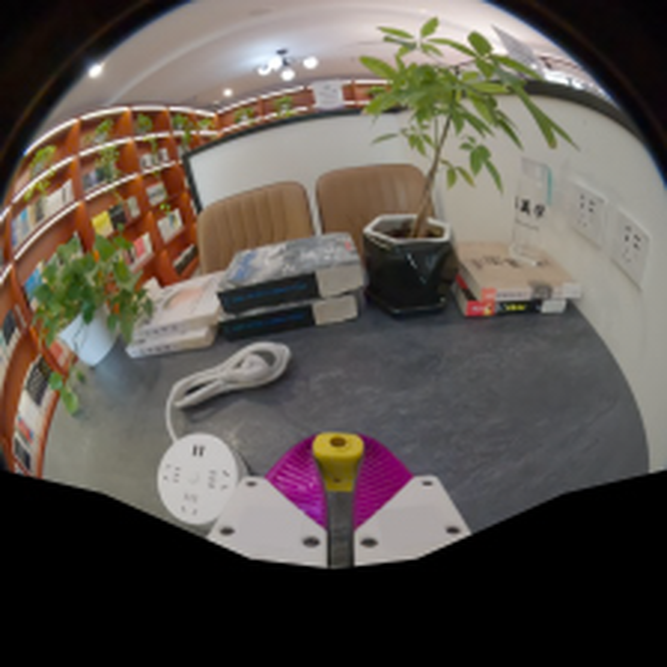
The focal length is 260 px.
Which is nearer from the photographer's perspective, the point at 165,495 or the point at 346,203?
the point at 165,495

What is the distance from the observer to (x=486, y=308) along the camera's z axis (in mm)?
325

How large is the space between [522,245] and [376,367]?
1.081 feet

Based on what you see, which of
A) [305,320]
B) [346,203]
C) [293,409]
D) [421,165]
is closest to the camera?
[293,409]

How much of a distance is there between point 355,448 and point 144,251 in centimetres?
260.6

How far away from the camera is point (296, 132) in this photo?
1011 millimetres

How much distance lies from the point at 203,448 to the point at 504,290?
0.415 m

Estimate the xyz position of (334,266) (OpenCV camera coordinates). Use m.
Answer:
(0.001, -0.086, 0.330)

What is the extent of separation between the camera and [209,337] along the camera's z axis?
381 millimetres

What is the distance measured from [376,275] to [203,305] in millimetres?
277

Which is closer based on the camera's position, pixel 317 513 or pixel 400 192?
pixel 317 513

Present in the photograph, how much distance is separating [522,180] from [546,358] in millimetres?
272

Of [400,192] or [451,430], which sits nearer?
[451,430]

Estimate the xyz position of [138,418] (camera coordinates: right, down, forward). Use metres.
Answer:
(-0.292, 0.128, 0.288)

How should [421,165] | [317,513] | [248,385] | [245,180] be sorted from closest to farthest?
[317,513] < [248,385] < [421,165] < [245,180]

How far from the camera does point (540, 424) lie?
0.651 ft

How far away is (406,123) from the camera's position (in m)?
0.934

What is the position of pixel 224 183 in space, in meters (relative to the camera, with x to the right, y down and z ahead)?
(-0.589, -0.805, 1.143)

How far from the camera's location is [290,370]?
0.322 metres

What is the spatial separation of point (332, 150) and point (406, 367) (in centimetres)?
125.9

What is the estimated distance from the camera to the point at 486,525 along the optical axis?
144mm

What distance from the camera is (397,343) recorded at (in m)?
0.327

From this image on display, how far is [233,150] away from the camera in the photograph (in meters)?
1.031
